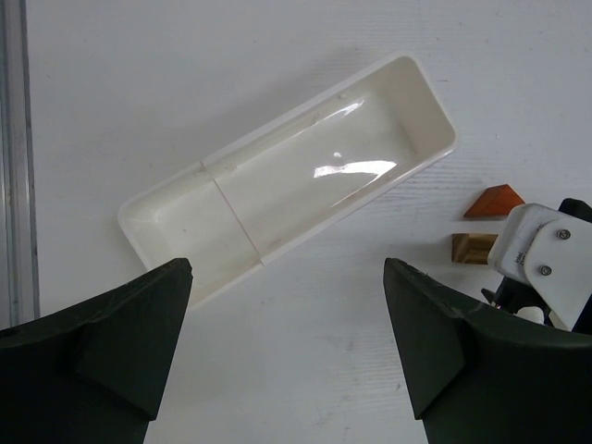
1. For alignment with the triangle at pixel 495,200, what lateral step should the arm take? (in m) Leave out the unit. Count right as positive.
+0.195
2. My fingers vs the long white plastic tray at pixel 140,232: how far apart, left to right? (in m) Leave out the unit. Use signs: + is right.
-0.122
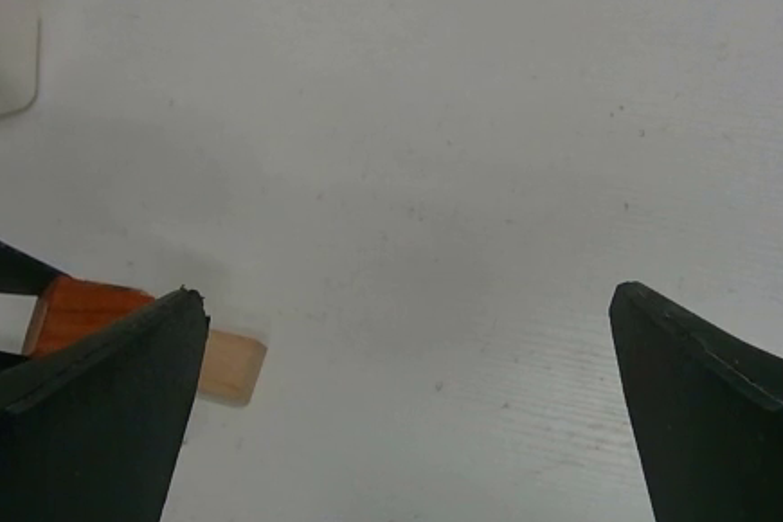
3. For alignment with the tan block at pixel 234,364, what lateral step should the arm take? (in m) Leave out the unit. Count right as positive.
-0.089
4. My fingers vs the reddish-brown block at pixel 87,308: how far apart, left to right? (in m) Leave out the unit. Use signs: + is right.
-0.126
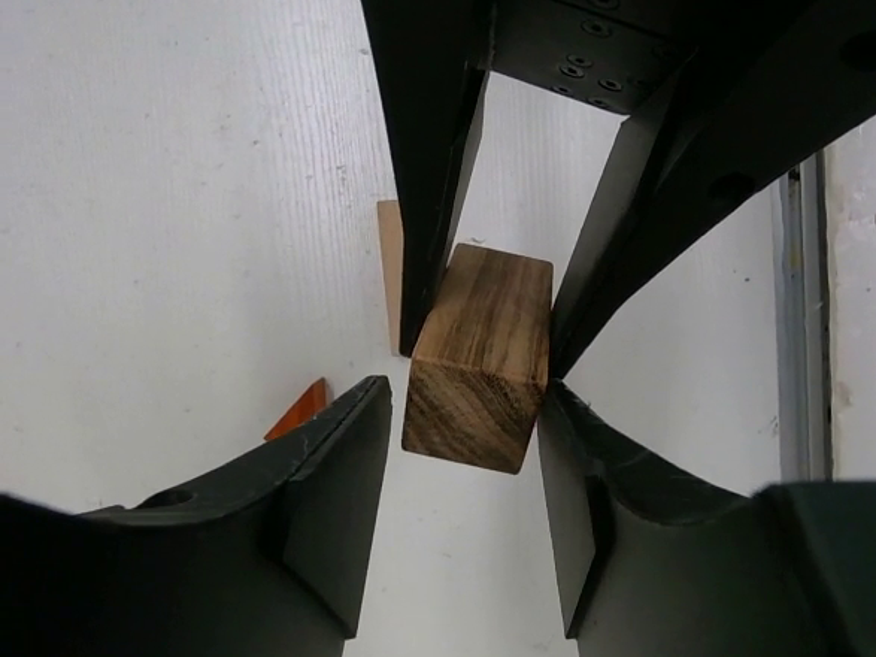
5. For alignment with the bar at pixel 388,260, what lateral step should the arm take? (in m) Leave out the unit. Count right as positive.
-0.048
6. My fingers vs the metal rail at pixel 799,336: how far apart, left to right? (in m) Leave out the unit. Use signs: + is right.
+0.205
